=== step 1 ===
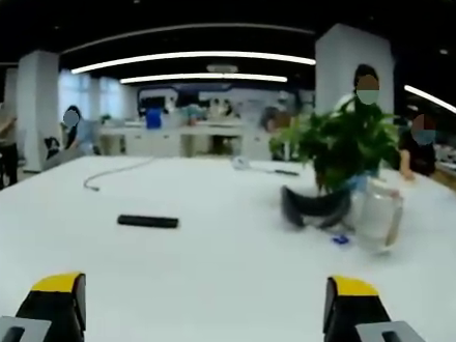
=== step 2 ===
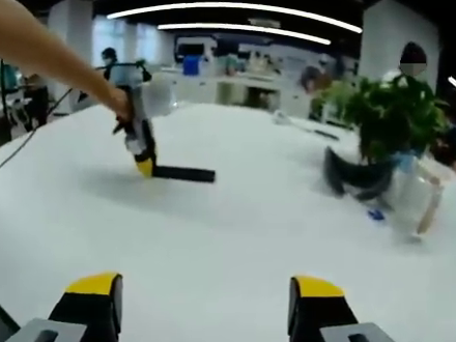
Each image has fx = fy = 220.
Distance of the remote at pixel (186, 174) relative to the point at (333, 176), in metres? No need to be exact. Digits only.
0.3
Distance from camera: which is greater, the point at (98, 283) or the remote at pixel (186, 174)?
remote at pixel (186, 174)
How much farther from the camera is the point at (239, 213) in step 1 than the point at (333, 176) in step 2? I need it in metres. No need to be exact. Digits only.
0.1
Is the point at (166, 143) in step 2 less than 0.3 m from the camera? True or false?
False
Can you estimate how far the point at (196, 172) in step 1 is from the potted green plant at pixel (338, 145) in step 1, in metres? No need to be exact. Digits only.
0.6
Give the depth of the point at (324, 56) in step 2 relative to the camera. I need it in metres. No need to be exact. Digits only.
3.4
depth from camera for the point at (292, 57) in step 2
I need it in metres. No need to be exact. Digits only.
3.5
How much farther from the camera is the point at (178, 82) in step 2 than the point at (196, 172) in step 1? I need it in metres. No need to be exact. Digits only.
1.6
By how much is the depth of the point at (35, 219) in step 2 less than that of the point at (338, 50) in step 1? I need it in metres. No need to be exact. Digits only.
2.1
